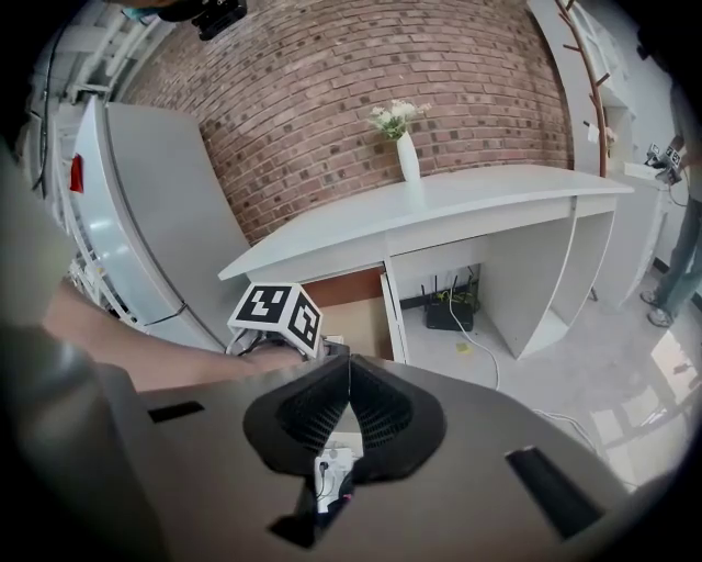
point (505,243) observed depth (centimetres): 53.2
further back: point (501,292) or point (487,213): point (501,292)
point (305,326) distance from viewpoint (centimetres): 18.1
dist point (430,177) to point (305,326) (centimetres): 74.1
closest between point (430,177) and point (336,305): point (336,305)
